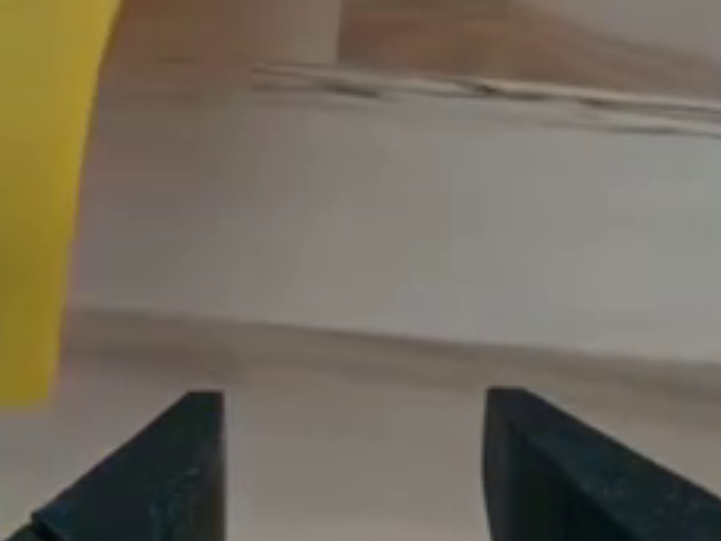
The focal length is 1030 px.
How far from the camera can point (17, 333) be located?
10.4 centimetres

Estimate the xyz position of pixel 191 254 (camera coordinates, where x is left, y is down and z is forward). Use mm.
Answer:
(29, -3, 170)

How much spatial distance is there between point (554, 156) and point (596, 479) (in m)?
0.092

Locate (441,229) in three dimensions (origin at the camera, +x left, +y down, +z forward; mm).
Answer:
(-13, -7, 171)

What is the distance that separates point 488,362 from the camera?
7.05 inches

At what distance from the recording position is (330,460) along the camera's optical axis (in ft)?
0.600

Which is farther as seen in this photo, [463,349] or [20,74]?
[463,349]

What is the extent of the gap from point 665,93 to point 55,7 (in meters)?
0.107

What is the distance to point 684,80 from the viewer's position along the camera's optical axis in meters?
0.166

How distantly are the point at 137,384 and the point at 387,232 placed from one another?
51 mm

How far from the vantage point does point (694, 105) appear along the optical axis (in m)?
0.167

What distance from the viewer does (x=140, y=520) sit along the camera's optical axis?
74 mm

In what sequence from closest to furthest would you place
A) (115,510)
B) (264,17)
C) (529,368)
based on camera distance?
(115,510), (264,17), (529,368)

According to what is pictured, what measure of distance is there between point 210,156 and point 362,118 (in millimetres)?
25

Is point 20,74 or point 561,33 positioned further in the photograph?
point 561,33

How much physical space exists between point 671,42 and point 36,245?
108mm

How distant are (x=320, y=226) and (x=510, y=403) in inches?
2.83

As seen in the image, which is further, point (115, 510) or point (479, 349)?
point (479, 349)

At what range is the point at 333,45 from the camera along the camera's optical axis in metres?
0.161

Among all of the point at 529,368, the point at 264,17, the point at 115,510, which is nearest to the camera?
the point at 115,510

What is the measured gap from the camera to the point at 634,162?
169mm

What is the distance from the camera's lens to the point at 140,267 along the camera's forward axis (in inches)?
6.69

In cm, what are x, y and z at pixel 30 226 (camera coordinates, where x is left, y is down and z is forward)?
(3.3, -0.4, 9.8)
